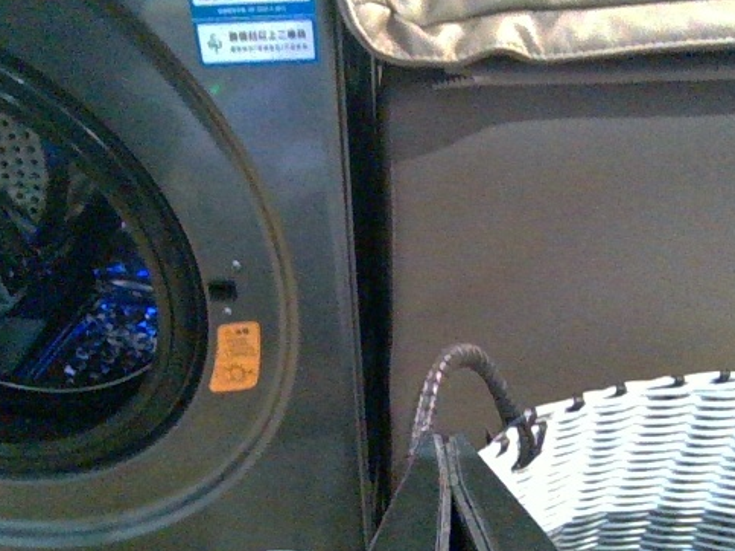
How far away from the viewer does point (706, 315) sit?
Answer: roughly 0.419 metres
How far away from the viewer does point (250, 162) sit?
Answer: roughly 0.368 metres
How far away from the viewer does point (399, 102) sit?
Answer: roughly 0.370 metres
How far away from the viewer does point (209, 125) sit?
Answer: roughly 0.359 metres
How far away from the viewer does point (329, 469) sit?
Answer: roughly 0.490 metres
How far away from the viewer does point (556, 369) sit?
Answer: roughly 0.448 metres
